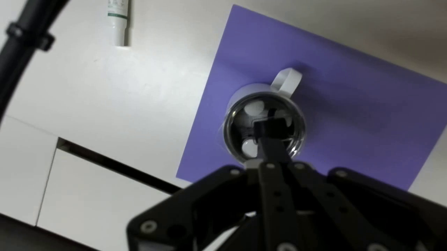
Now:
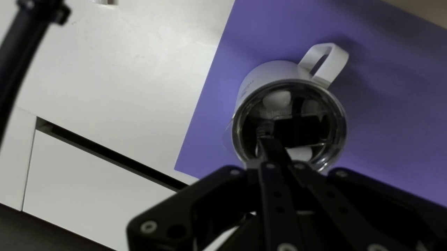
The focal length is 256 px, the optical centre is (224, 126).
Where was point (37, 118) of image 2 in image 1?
[59, 138]
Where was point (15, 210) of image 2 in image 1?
[30, 225]
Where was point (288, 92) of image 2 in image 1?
[262, 101]
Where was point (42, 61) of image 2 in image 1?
[68, 91]
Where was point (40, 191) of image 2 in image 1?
[55, 205]
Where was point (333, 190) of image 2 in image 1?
on the gripper
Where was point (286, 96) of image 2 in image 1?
[261, 104]
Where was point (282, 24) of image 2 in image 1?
[256, 57]
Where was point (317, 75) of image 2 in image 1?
[281, 89]
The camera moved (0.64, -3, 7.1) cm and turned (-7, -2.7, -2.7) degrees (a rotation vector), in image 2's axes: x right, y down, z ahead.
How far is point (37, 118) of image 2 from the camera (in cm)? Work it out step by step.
In image 1: (59, 138)
Lens distortion: small
Without the rotation = (59, 138) rotated by (7, 2.7, 2.7) degrees = (75, 99)
Disparity in x = 75 - 37 = 38 px
Pixels from centre = 75 - 224 = -149 px
Depth = (focal length × move right - pixels from centre × move ahead) / disparity = (256 × 0.64 - (-149) × 7.1) / 38 = (163.84 - (-1057.9)) / 38 = 1221.74 / 38 = 32.2 cm
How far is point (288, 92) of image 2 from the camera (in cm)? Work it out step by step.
In image 1: (262, 101)
Lens distortion: small
Without the rotation = (262, 101) rotated by (7, 2.7, 2.7) degrees = (277, 71)
Disparity in y = 71 - 92 = -21 px
Pixels from centre = 71 - 126 = -55 px
Depth = (focal length × move down - pixels from centre × move ahead) / disparity = (256 × (-3) - (-55) × 7.1) / (-21) = (-768 - (-390.5)) / (-21) = -377.5 / (-21) = 18.0 cm
